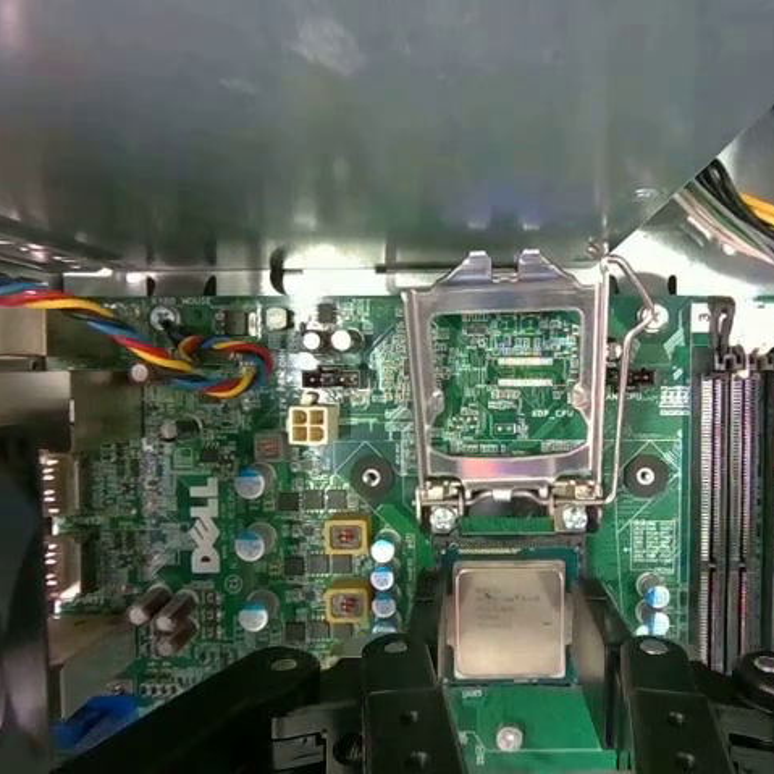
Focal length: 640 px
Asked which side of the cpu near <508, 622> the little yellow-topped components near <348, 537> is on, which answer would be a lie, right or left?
right
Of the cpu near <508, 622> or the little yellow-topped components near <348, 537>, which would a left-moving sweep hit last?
the little yellow-topped components
